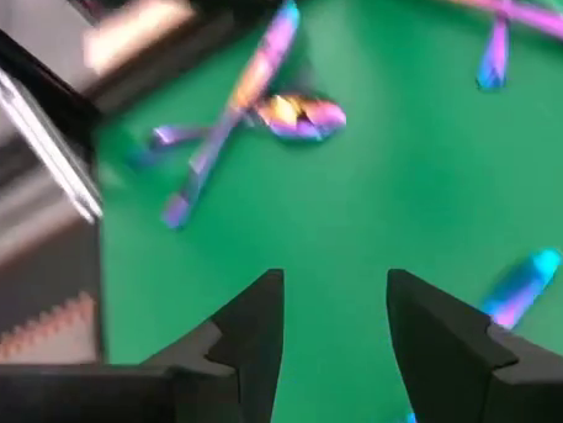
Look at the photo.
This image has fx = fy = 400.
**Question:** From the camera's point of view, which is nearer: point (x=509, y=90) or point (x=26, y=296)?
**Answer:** Point (x=509, y=90).

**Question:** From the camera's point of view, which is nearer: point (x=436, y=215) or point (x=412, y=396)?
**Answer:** Point (x=412, y=396).

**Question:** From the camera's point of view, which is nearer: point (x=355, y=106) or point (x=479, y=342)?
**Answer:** Point (x=479, y=342).

